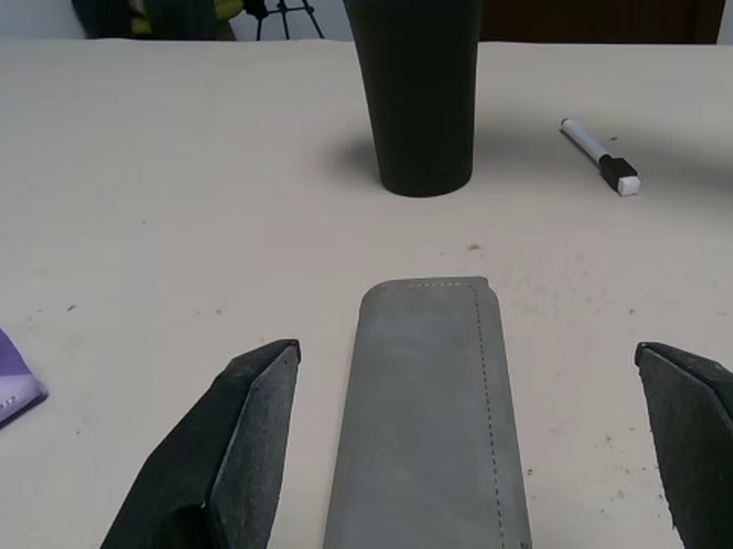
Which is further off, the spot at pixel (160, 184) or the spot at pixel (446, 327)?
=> The spot at pixel (160, 184)
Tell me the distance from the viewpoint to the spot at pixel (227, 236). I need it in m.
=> 0.357 m
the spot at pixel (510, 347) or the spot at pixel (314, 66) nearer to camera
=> The spot at pixel (510, 347)
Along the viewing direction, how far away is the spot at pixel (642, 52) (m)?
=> 0.567 m
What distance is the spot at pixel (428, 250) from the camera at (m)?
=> 0.319 m
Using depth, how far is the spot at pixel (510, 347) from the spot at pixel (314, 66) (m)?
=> 0.487 m
